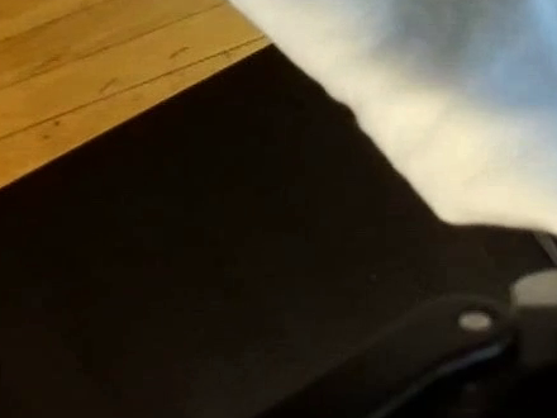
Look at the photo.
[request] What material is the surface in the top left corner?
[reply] Wood
[request] Find the real distance, not the image one, between the spot at (555, 212) and the spot at (43, 12). Tell me briefly.
[reply] roughly 126.2 cm
[request] what depth is the dark flat panel at (142, 289) at
Tell me briefly.
[reply] Around 75.3 cm.
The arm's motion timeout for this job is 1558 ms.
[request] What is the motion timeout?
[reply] The motion timeout is 1558 ms.
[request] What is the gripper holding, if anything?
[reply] Nothing that can be seen
[request] Say the depth of the spot at (17, 86). Tell me briefly.
[reply] I'd say 132.2 cm.
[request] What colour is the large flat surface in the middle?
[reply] Black or very dark brown
